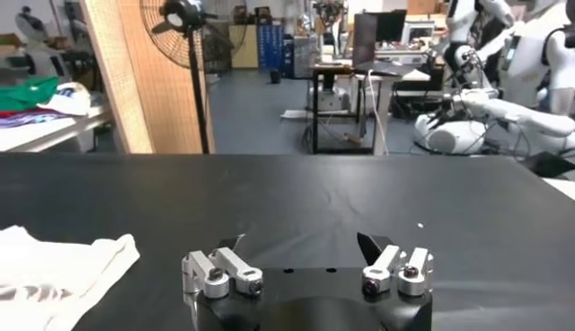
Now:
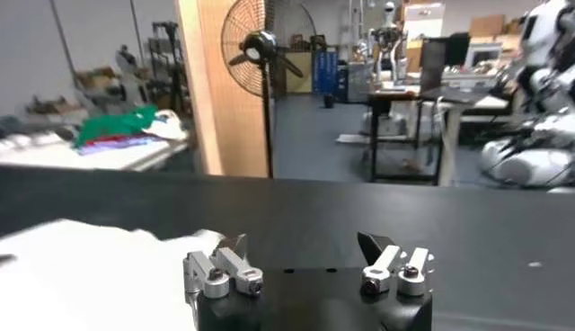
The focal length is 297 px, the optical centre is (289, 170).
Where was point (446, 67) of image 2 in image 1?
[384, 43]
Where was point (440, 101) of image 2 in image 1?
[371, 73]
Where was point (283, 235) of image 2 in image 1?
[179, 213]
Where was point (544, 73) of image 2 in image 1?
[465, 49]
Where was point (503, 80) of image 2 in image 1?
[433, 56]
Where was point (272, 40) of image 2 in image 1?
[196, 5]
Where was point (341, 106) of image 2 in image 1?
[288, 82]
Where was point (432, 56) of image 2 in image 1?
[367, 30]
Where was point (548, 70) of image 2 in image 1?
[469, 46]
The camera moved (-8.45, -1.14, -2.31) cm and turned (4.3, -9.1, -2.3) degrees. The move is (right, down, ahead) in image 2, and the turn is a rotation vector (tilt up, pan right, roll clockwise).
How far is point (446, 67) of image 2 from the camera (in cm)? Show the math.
In image 1: (384, 43)
Lens distortion: small
With the camera's turn undone = (384, 43) rotated by (-4.3, 9.1, 2.3) degrees = (440, 66)
Disparity in x = 440 − 446 = -6 px, too small to triangulate
Depth ≈ 341.9 cm
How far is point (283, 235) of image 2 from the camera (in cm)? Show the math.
In image 1: (179, 213)
Lens distortion: small
With the camera's turn undone = (179, 213) rotated by (-4.3, 9.1, 2.3) degrees = (227, 230)
Disparity in x = 227 − 283 = -56 px
Pixels from centre = 227 − 289 = -62 px
Depth = (focal length × move right − pixels from centre × move ahead) / disparity = (297 × (-8.45) − (-62) × (-2.31)) / (-56) = (-2509.65 − 143.22) / (-56) = -2652.87 / (-56) = 47.4 cm
